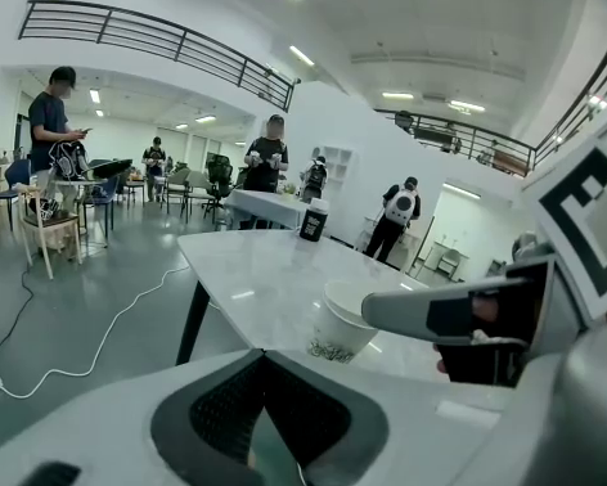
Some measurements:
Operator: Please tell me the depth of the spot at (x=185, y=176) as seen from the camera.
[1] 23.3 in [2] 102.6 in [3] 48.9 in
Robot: 2
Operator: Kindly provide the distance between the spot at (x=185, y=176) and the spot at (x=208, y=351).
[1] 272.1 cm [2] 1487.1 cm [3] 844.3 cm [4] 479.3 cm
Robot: 1
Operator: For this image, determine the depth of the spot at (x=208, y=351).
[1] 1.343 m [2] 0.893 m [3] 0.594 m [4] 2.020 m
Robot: 2
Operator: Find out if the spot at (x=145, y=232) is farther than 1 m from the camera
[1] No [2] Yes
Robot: 2
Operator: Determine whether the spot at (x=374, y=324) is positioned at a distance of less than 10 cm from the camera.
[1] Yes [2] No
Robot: 2
